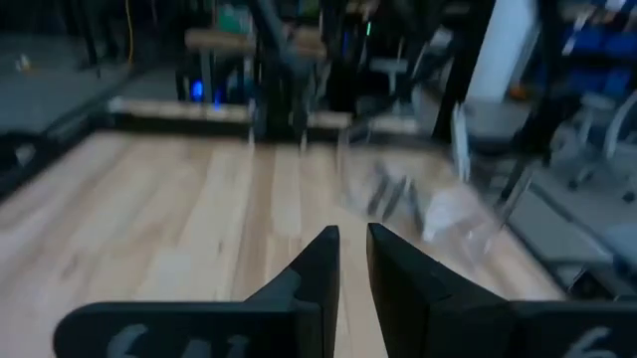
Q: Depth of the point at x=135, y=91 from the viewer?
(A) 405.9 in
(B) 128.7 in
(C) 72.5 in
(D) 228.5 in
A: B
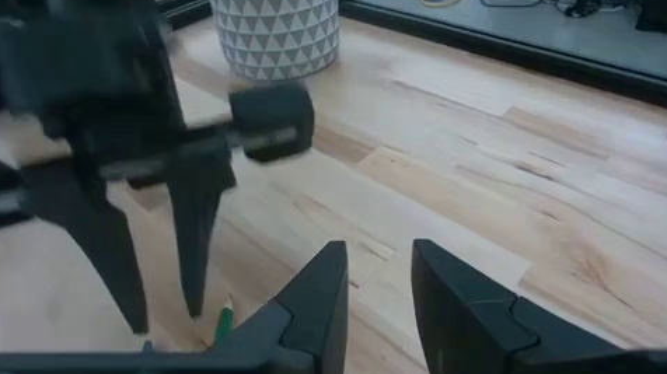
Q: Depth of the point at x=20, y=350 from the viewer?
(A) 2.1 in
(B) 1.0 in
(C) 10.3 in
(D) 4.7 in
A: C
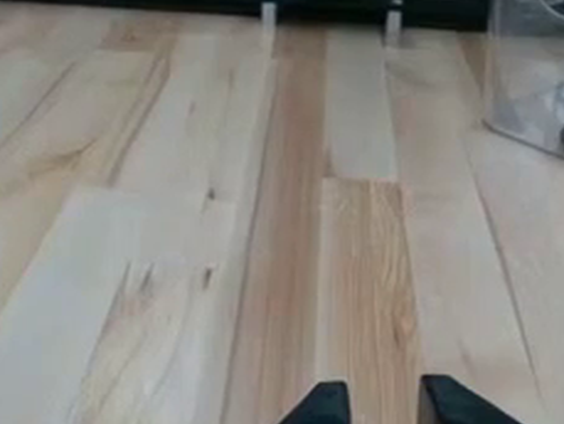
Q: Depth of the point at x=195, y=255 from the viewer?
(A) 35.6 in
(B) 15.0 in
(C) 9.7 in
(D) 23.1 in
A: B
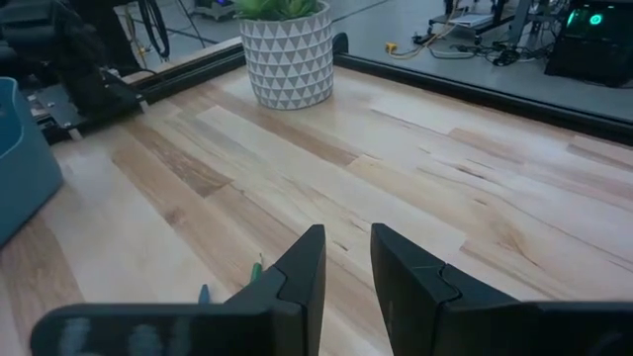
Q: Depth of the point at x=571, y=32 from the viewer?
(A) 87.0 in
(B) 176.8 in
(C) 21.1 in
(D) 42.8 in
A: A
